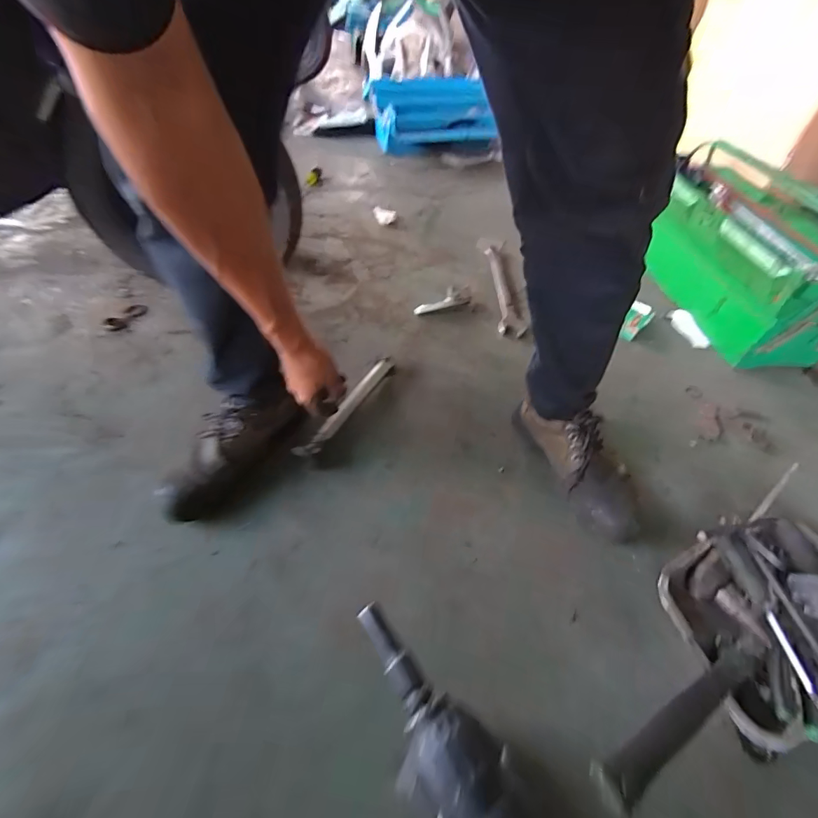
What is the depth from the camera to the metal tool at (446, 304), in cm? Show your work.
Edge pixels: (413, 310), (469, 292)
Physical size across the line of sight ~ 14.7 cm
Apparent size = sqrt((469 - 413)**2 + (310 - 292)**2) = 59 px
Focal length ~ 400 px
Distance from the camera = focal length * physical size / apparent size = 400 * 14.7 / 59 = 99.7 cm
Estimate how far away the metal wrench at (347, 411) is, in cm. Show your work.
Edge pixels: (393, 361), (300, 456)
Physical size across the line of sight ~ 25.2 cm
Apparent size = sqrt((393 - 300)**2 + (456 - 361)**2) = 133 px
Distance from the camera = focal length * physical size / apparent size = 400 * 25.2 / 133 = 75.8 cm
